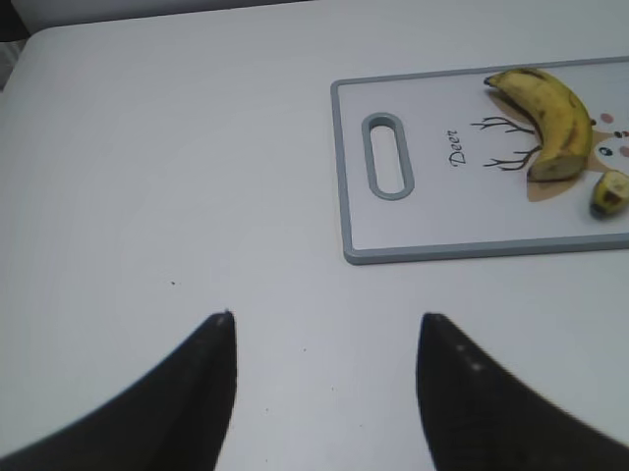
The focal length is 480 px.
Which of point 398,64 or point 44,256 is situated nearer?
point 44,256

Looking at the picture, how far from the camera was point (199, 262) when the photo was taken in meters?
0.41

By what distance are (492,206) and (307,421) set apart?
23.3 centimetres

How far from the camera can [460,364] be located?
92 mm

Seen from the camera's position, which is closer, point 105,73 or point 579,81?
point 579,81

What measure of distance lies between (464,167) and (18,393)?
15.93 inches

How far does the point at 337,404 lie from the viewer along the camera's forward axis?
331 mm

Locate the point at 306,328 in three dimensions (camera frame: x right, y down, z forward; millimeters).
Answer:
(-8, 81, 365)

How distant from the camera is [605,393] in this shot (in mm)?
319

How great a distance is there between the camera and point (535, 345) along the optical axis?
1.122 ft

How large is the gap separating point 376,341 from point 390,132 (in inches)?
8.60

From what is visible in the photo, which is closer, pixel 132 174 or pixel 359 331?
pixel 359 331

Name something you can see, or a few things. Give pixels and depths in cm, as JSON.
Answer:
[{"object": "banana", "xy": [555, 118], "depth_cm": 43.1}, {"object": "board", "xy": [442, 217], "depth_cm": 41.2}]

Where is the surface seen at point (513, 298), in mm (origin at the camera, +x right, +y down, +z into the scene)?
(148, 58, 364)

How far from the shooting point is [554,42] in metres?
0.54

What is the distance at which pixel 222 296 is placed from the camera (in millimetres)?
388

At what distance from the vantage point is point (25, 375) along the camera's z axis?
0.36 m
